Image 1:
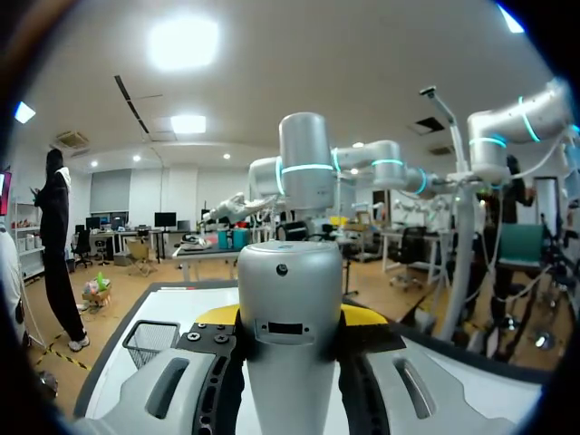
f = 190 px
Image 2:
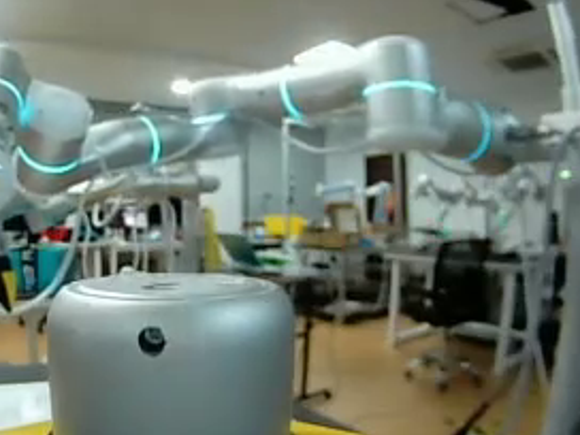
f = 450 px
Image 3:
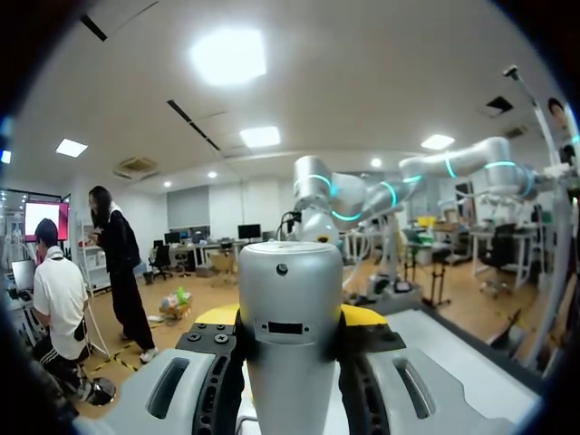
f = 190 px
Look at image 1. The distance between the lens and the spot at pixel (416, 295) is 203 cm.
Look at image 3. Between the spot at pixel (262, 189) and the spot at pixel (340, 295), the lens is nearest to the spot at pixel (340, 295).
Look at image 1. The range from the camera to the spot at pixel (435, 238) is 222 cm.
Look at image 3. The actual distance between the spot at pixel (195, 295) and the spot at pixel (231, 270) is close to 88 cm.
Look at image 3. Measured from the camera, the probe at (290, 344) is 7 cm away.
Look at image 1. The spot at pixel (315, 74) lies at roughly 170 cm from the camera.
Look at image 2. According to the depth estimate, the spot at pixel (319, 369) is 292 cm from the camera.
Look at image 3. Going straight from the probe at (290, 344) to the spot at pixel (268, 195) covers 498 cm.
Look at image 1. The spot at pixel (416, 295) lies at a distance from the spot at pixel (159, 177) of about 598 cm.
